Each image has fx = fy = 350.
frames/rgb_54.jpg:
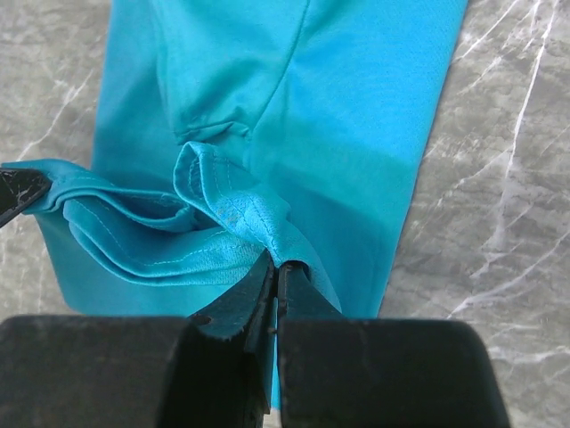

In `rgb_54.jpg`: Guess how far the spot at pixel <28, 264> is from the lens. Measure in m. About 0.310 meters
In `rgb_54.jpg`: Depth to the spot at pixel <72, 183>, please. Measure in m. About 0.193 meters
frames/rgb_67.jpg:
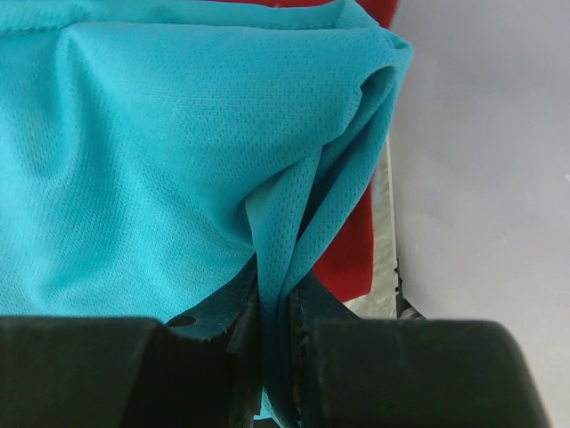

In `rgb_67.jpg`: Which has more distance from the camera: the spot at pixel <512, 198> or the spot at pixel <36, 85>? The spot at pixel <512, 198>
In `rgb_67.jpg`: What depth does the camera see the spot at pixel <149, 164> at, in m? About 0.132 meters
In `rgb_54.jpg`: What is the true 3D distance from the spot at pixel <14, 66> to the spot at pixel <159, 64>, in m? About 0.163 meters
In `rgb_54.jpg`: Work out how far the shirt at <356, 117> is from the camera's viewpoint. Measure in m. About 0.201 meters
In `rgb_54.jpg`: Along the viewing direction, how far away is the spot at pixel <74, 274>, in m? About 0.253 meters
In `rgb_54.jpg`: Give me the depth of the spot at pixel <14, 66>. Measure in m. About 0.287 meters
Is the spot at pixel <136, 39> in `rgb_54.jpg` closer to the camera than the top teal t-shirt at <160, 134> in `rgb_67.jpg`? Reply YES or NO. NO
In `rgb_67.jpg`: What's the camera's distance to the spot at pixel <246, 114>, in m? About 0.106 meters
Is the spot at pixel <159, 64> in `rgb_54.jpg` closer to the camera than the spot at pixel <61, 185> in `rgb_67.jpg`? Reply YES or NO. NO
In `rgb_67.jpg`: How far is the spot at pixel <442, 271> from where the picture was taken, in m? About 0.366 meters
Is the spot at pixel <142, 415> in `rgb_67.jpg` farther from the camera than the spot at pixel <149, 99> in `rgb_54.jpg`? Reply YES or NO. NO
